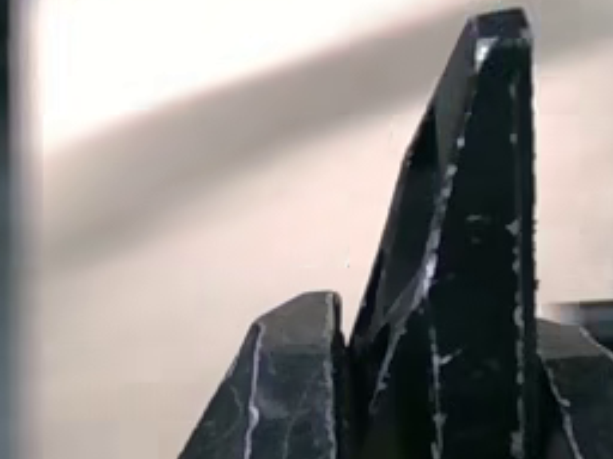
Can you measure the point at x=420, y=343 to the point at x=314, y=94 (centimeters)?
The distance is about 33.9 cm.
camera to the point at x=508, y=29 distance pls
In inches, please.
I'd say 2.8 in.
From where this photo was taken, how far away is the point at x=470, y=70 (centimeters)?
The camera is 7.1 cm from the point at x=470, y=70.
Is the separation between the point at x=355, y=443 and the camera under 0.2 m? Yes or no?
yes
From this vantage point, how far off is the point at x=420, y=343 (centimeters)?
Around 6.9 cm.
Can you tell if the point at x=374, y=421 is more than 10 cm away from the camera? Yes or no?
no
